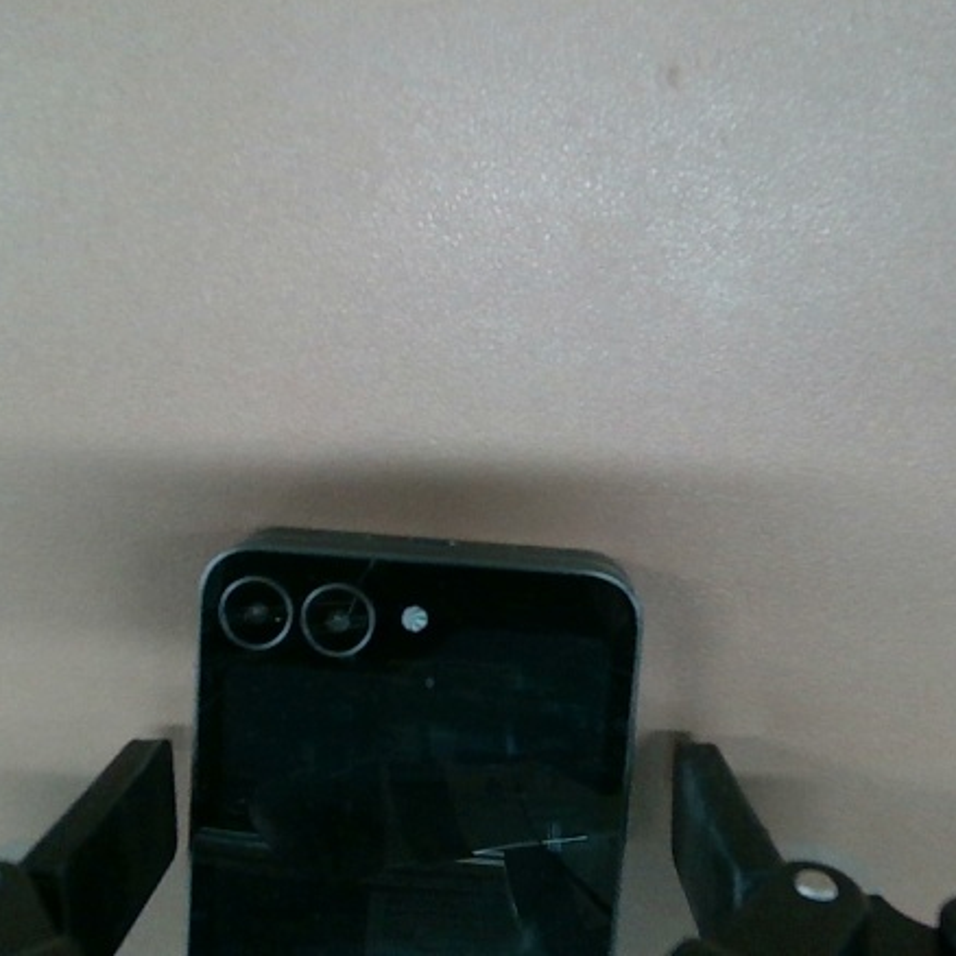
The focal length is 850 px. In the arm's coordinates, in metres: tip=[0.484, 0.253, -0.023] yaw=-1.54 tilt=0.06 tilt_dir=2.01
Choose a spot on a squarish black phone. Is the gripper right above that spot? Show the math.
Squarish black phone: at (407, 751)
Spot straight below the gripper: (425, 761)
Gap right in the image ≈ 0.000 m
Gap up in the image ≈ 0.016 m
Image right, in the arm's axes = (cos(yaw), sin(yaw)) = (cos(-1.54), sin(-1.54)) = (0.031, -1.000)
Image up, in the arm's axes = (-sin(yaw), cos(yaw)) = (1.000, 0.031)
Move = gap right * image right + gap up * image up = 0.000 * (0.031, -1.000) + 0.016 * (1.000, 0.031) = (0.016, 0.000) m
Goal = tip + move = (0.484, 0.253) + (0.016, 0.000) = (0.500, 0.253) m
Length of the move = sqrt(0.016^2 + 0.000^2) = 0.016 m
Lined up (within 0.02 m)? 0.016 < 0.02, so yes
